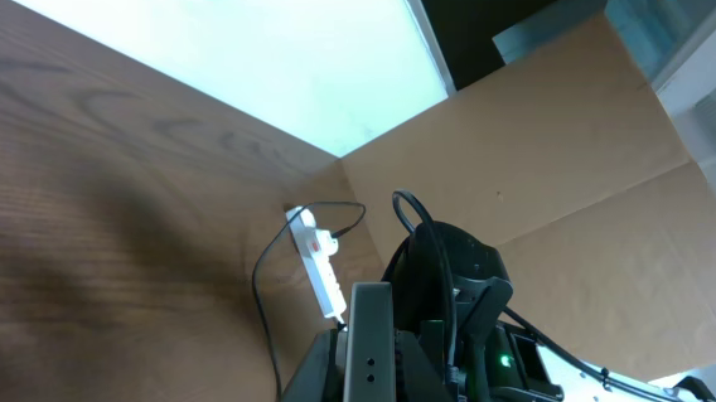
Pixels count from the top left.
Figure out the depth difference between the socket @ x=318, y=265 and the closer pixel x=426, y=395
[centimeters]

67.7 cm

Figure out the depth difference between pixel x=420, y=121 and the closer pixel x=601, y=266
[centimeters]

22.7 cm

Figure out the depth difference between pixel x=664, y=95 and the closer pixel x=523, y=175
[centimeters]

123.2 cm

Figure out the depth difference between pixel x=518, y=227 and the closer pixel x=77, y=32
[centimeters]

49.7 cm

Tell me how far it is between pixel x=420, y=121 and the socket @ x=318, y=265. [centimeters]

57.9 cm

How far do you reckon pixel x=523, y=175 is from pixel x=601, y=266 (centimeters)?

27.8 cm

